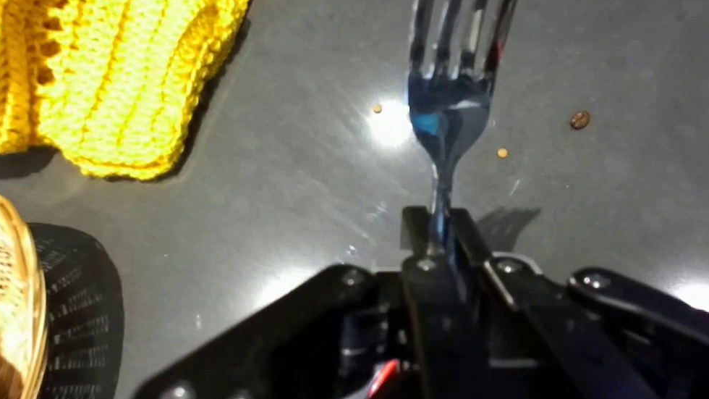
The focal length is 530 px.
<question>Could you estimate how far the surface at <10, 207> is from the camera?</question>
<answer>24.5 centimeters</answer>
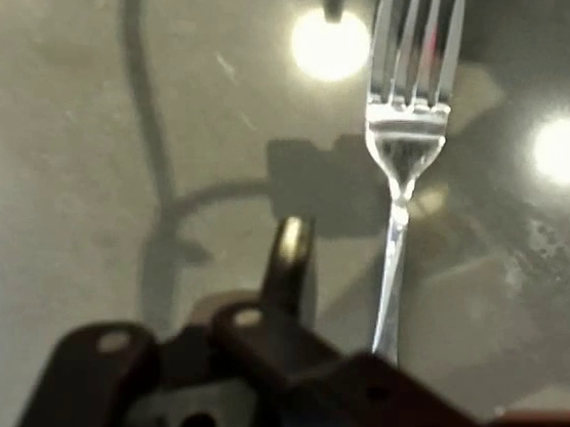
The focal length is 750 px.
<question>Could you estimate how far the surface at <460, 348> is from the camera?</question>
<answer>28.1 centimeters</answer>
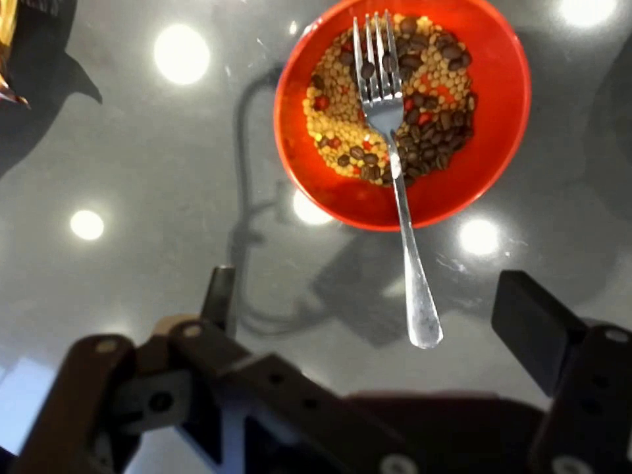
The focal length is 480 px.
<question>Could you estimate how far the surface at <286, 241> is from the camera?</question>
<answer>36.1 centimeters</answer>
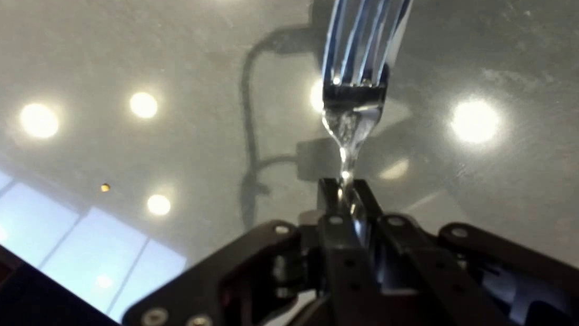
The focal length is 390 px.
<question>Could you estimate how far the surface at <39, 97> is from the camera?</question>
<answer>27.3 centimeters</answer>
